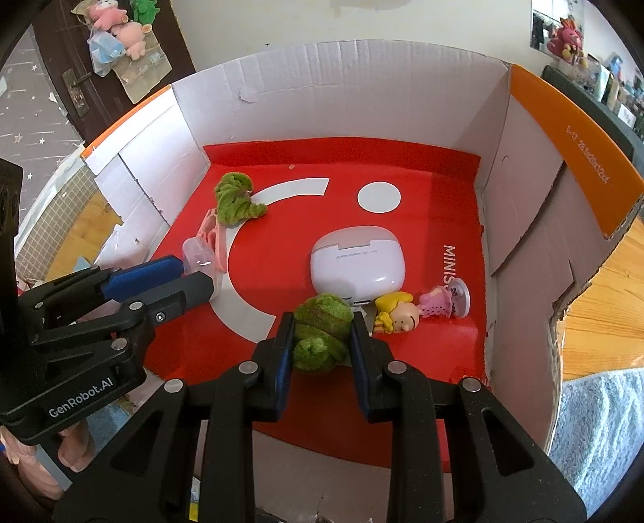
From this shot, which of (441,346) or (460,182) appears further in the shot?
(460,182)

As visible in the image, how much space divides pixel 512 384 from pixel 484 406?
4.6cm

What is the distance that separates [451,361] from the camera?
0.10 m

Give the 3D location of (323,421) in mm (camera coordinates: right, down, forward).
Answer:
(2, 79, 101)

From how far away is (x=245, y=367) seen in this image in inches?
3.03

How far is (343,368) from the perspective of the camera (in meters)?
0.12

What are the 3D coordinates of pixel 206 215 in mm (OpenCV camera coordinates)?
(-90, -33, 182)

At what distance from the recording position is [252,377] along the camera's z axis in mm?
72

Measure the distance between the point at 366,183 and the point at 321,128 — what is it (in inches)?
2.26

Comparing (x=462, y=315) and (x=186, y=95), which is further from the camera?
(x=186, y=95)

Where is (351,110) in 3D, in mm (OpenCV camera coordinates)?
(24, -108, 159)

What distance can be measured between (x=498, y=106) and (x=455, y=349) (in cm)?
15.4

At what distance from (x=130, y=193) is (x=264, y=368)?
0.601 ft

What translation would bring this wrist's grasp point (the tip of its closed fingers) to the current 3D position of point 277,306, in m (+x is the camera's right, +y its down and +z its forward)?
(-0.026, -0.007, 0.013)

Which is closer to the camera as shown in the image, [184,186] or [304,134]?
[304,134]

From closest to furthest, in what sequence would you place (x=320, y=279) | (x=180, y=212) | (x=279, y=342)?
(x=279, y=342), (x=320, y=279), (x=180, y=212)

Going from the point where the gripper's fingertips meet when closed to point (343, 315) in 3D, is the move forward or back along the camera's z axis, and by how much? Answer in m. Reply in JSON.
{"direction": "back", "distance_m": 0.025}

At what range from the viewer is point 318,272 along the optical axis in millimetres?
129

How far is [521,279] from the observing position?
9.7 centimetres

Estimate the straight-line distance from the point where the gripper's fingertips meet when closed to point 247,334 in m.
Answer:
0.04

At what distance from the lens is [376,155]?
18.3 cm

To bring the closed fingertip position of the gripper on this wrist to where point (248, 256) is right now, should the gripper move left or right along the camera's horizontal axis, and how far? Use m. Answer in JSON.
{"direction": "left", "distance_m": 0.050}

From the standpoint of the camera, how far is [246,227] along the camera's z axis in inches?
7.17

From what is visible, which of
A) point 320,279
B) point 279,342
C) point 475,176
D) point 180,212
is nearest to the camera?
point 279,342

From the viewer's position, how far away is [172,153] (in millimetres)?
189

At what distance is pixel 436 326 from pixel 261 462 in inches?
4.61

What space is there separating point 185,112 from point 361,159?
0.571 ft
